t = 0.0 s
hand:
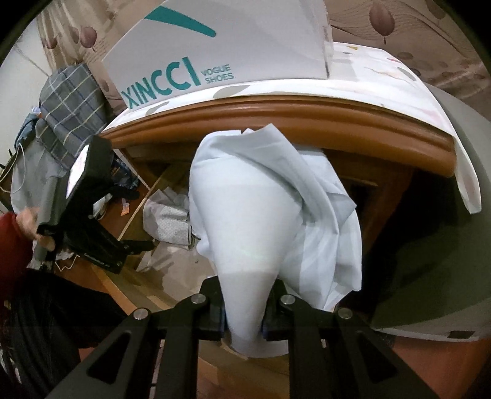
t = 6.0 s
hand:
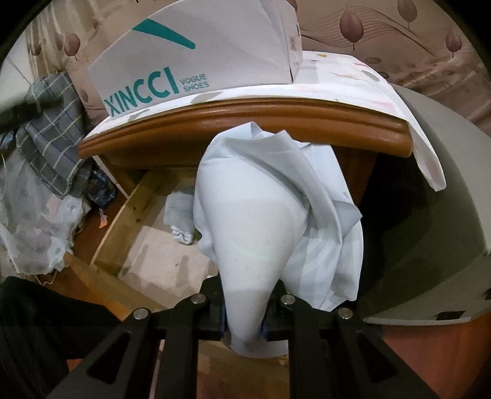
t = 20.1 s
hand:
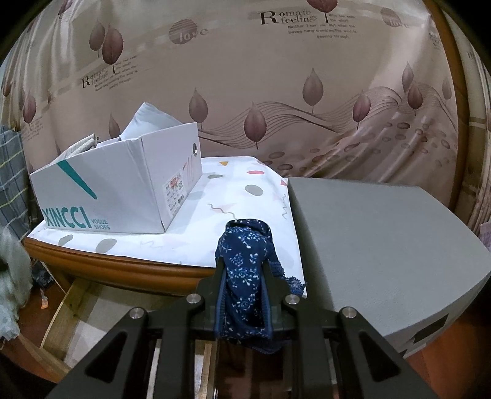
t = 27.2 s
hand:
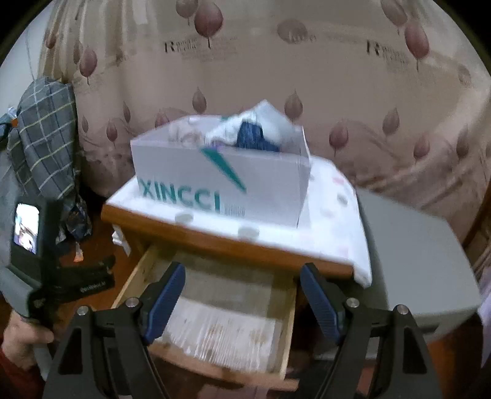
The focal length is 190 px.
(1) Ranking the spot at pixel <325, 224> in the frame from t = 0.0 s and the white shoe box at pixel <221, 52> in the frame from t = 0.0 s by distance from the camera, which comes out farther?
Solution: white shoe box at pixel <221, 52> in the frame from t = 0.0 s
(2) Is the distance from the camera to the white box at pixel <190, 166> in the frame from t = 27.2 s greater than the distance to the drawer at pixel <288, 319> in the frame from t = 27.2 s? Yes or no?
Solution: no
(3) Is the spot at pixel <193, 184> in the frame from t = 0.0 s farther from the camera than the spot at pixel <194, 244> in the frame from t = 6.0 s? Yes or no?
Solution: no
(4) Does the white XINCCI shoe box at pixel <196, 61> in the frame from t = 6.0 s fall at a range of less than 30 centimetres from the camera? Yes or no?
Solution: yes
